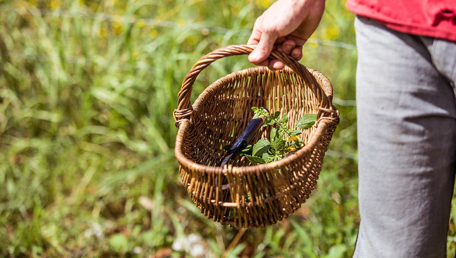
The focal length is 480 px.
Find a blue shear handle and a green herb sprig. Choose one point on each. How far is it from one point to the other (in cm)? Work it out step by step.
Blue shear handle: pixel (244, 139), depth ≈ 88.5 cm
Green herb sprig: pixel (279, 136), depth ≈ 87.4 cm
Difference across the image ≈ 6.4 cm
Depth difference = 88.5 − 87.4 = 1.1 cm
Straight-line distance = √(difference across the image² + depth difference²) = √(6.4² + 1.1²) = 6.5 cm
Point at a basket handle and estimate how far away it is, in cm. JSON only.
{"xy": [233, 51], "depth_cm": 81.8}
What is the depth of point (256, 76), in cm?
96.4
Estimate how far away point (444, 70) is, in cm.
65.8
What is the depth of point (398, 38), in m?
0.676
